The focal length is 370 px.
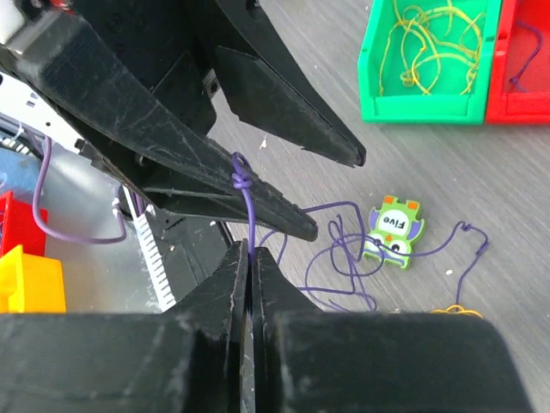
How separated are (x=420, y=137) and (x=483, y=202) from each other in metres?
0.097

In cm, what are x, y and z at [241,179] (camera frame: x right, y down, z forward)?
(-1.3, -1.0, 13.8)

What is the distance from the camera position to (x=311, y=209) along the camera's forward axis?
1.481 feet

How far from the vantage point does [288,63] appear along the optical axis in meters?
0.154

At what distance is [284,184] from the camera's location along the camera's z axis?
479 mm

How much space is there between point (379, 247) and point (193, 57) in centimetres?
28.6

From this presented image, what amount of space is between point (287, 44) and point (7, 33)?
49.1 centimetres

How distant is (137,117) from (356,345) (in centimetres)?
10.9

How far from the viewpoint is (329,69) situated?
502mm

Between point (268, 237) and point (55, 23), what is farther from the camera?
point (268, 237)

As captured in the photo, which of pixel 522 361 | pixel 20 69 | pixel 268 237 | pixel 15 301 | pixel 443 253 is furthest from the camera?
pixel 15 301

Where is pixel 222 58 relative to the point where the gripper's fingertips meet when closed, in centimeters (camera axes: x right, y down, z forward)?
(-1.3, -8.2, 1.3)

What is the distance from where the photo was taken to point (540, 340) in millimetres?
325

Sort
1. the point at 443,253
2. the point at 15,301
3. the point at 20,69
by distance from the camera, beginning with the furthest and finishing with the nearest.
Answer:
the point at 15,301 → the point at 443,253 → the point at 20,69

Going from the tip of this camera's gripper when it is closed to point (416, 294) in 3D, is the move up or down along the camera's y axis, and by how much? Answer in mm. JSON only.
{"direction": "down", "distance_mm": 70}

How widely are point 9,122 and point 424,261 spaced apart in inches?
31.86

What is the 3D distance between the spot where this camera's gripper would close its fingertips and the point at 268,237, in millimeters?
318

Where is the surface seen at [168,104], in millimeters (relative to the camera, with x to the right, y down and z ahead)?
(-47, -45, 161)

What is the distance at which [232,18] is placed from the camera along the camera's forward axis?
0.457 feet

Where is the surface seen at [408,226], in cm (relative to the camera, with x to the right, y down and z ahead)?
(13.4, 2.0, 38.1)

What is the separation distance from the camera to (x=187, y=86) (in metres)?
0.168

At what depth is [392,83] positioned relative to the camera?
443 mm

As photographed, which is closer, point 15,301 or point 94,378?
point 94,378

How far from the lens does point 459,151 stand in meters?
0.399

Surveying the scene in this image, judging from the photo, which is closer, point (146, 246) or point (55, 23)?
point (55, 23)

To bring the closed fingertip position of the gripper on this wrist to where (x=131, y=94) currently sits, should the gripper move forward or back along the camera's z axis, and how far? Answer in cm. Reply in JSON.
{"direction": "back", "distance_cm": 3.2}

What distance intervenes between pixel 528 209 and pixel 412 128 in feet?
0.467
